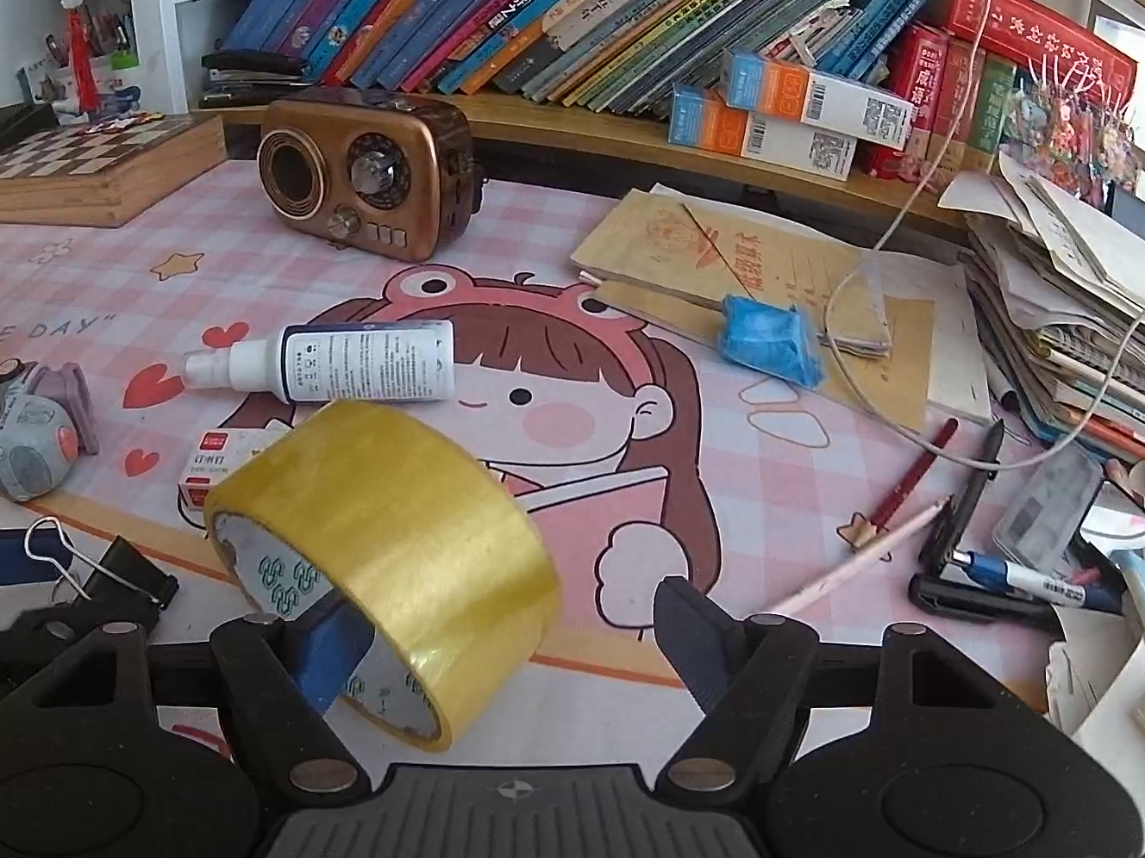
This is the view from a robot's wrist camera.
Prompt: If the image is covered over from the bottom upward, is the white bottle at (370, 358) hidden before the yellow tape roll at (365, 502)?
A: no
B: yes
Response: A

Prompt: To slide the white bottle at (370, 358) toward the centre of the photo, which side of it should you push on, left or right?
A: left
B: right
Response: A

